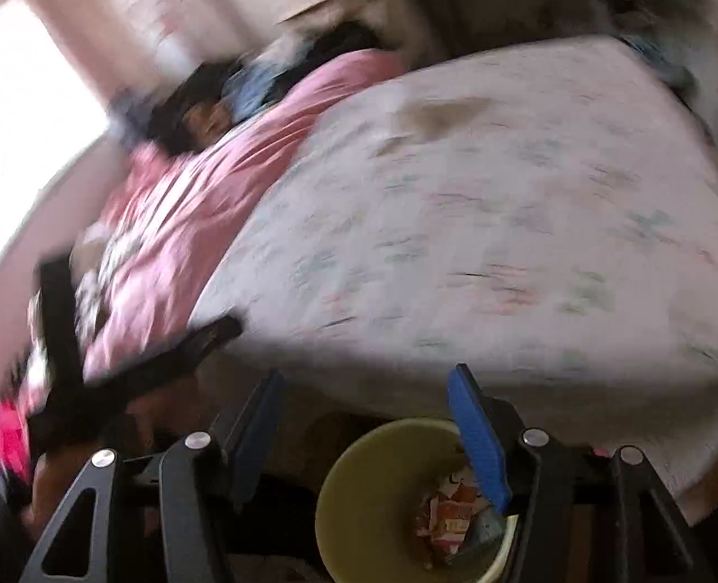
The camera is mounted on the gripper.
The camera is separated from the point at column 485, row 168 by 25.8 cm.
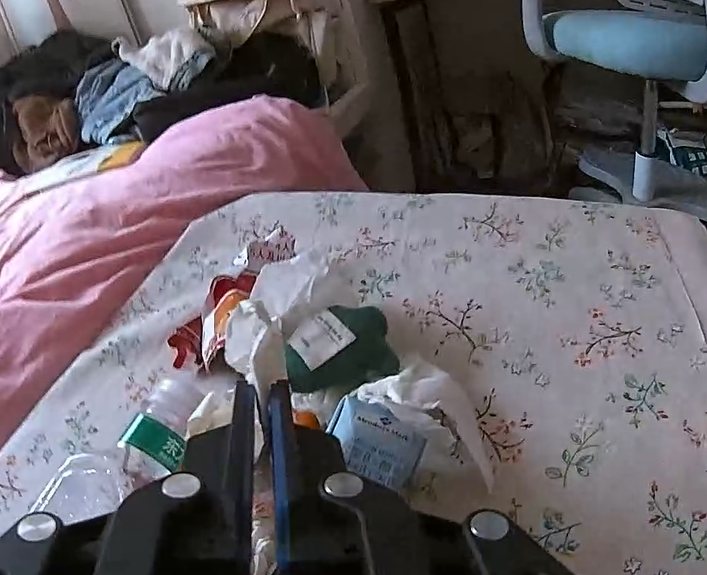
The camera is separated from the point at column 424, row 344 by 30.5 cm.
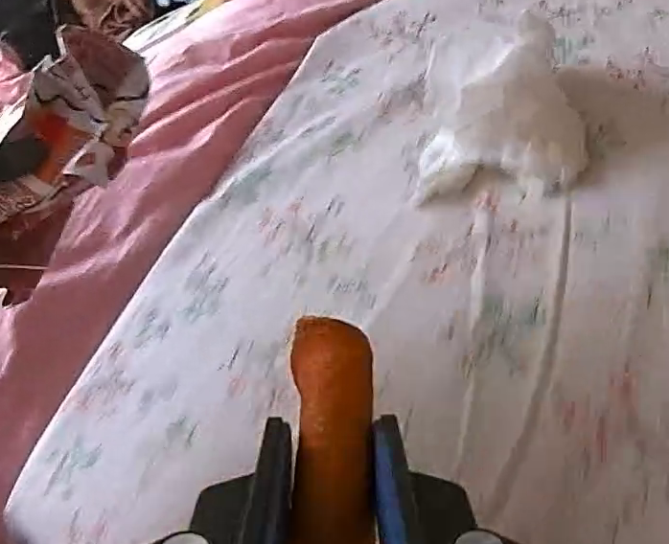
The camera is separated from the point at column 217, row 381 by 26.2 cm.
